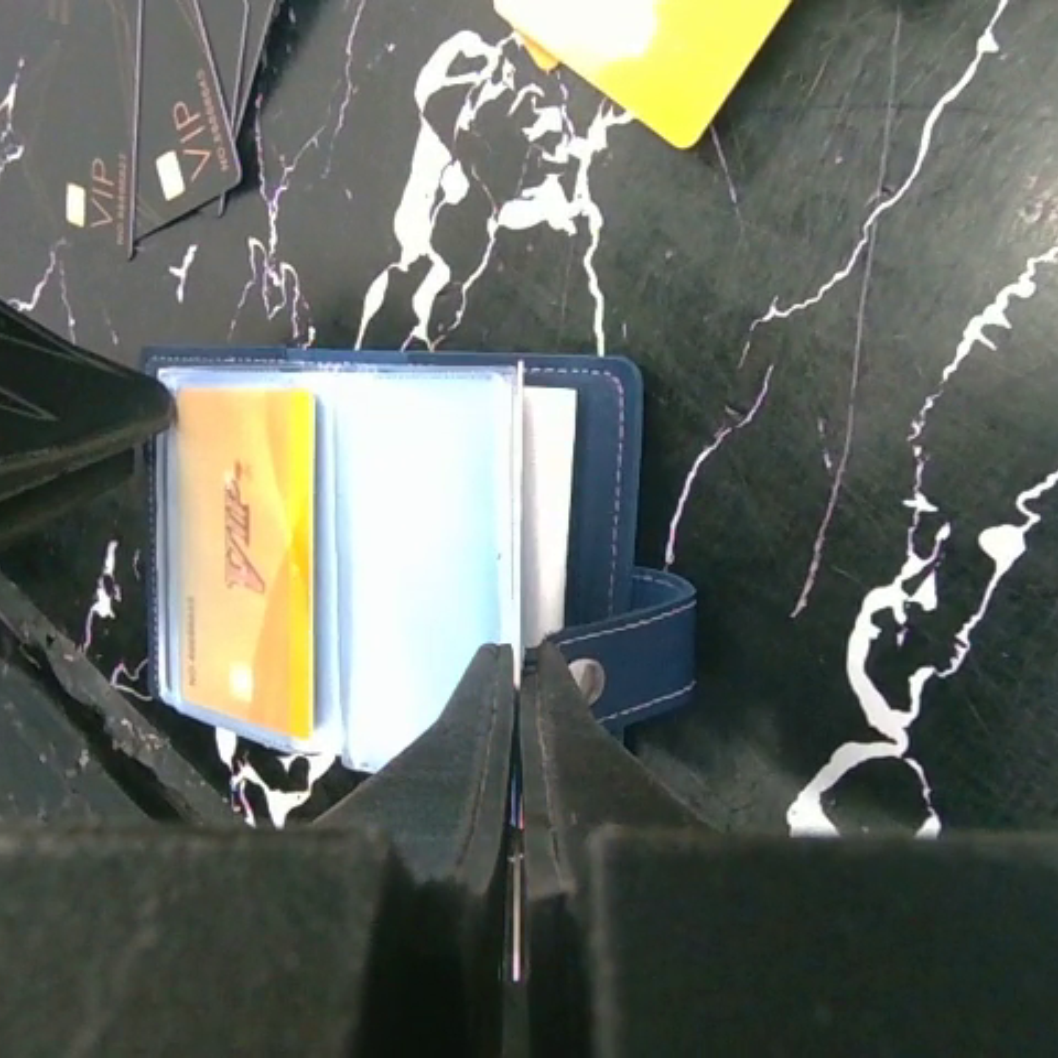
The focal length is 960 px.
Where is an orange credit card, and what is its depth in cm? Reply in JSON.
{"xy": [245, 428], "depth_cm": 22.8}
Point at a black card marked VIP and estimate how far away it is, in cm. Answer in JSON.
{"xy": [188, 144], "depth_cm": 24.9}
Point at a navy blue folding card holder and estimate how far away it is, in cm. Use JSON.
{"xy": [629, 638], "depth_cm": 17.5}
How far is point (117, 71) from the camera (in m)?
0.263
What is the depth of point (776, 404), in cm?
18.1
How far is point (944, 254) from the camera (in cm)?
16.2
